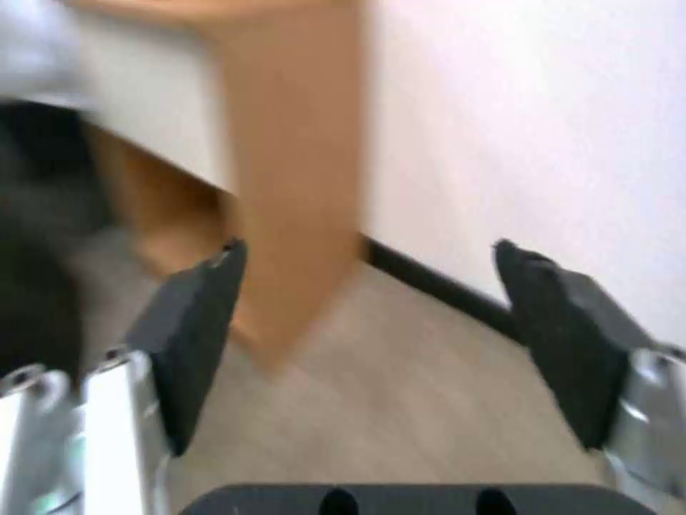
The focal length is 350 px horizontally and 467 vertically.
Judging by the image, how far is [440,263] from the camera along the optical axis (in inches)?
26.94

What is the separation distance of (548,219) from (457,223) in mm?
143

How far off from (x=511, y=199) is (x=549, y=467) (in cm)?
29.6

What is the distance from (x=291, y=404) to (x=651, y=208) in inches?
21.31

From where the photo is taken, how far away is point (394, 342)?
0.620 meters

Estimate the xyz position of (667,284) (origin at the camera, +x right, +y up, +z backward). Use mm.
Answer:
(455, -27, -485)

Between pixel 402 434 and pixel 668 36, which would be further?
pixel 402 434

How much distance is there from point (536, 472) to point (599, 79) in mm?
391

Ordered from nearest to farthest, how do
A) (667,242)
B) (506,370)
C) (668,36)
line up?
1. (668,36)
2. (667,242)
3. (506,370)

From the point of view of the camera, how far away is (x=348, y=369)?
0.586m

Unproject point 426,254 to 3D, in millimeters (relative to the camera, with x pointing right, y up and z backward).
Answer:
(166, 6, -695)

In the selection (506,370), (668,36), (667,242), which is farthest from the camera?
(506,370)

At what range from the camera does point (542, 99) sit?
46.2 centimetres

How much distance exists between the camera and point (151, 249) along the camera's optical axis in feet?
2.246

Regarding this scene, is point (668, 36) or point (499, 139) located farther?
point (499, 139)

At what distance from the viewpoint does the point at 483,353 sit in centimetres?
59.9

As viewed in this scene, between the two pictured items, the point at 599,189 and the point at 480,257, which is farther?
the point at 480,257

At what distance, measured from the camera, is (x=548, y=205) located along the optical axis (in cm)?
52.2

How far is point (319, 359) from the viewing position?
1.967 ft

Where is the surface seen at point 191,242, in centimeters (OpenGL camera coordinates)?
(-30.4, 2.5, -69.6)

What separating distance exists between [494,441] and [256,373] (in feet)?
1.237

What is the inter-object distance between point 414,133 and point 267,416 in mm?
418

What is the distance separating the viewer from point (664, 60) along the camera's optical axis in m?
0.385
